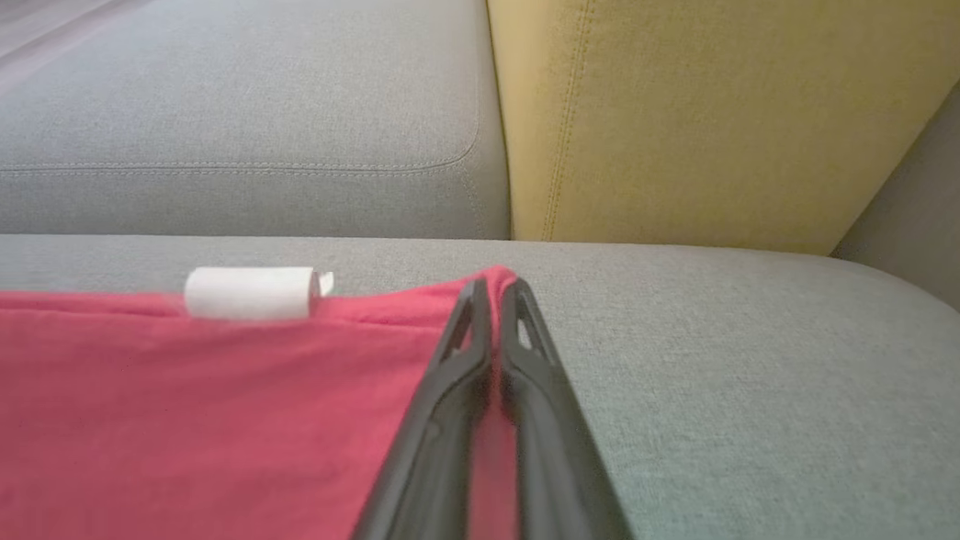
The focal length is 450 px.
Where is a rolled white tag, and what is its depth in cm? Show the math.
Position in the image: (250, 293)
Opposite edges: (259, 267), (259, 320)
Apparent size = 320 - 267 = 53 px
Actual size ≈ 2.4 cm
Distance = focal length * actual size / apparent size = 450 * 2.4 / 53 = 20.4 cm
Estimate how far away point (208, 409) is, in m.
0.164
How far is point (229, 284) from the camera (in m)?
0.191
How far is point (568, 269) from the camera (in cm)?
27.5
